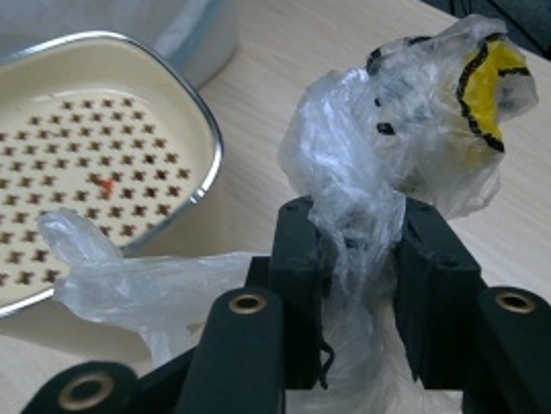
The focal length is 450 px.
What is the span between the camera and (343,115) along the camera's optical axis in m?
0.115

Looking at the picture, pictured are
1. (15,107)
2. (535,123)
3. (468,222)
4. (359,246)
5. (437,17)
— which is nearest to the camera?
(359,246)

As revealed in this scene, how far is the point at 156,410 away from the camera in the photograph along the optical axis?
0.065 meters

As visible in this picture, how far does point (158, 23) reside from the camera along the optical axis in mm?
307

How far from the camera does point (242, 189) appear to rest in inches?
13.73

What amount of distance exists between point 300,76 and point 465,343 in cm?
36.7

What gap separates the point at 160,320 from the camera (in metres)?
0.107

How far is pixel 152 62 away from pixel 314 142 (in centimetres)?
15.9

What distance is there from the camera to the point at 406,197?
99 millimetres

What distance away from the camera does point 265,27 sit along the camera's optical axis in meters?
0.451

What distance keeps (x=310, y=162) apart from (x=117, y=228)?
13.5cm

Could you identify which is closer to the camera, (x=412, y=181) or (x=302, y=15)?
(x=412, y=181)

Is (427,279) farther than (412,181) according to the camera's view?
No

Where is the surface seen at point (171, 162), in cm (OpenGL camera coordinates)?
(-5.4, 2.3, -23.7)

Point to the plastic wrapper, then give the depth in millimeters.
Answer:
[394, 130], 105 millimeters

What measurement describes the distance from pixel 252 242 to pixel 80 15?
17.9 cm

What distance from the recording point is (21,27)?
26.9 centimetres

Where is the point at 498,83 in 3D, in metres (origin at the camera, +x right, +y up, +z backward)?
(0.053, 0.030, -0.101)
